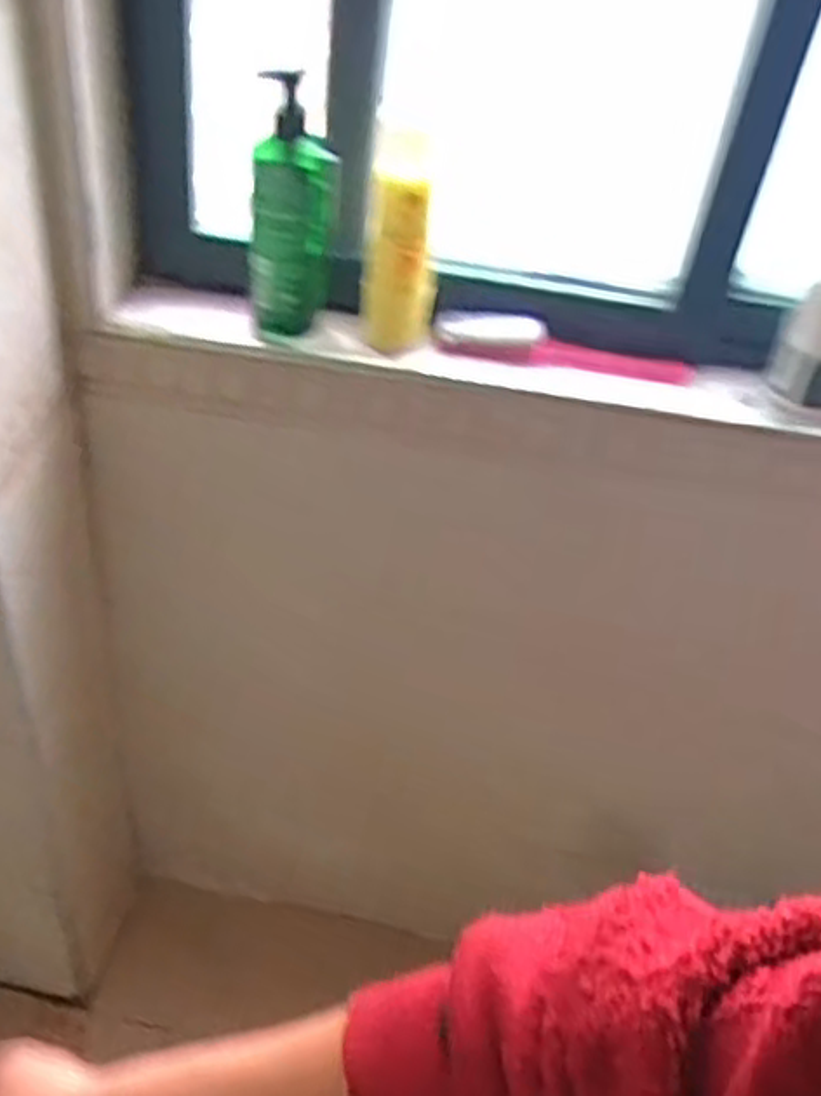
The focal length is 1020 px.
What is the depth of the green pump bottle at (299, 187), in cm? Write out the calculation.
Opposite edges: (299, 70), (288, 337)
Physical size ~ 23.3 cm
Apparent size = sqrt((299 - 288)**2 + (337 - 70)**2) = 267 px
Distance from the camera = focal length * physical size / apparent size = 1020 * 23.3 / 267 = 89.0 cm
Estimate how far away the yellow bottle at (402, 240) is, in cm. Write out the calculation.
Opposite edges: (409, 128), (394, 355)
Physical size ~ 19.7 cm
Apparent size = sqrt((409 - 394)**2 + (355 - 128)**2) = 227 px
Distance from the camera = focal length * physical size / apparent size = 1020 * 19.7 / 227 = 88.5 cm
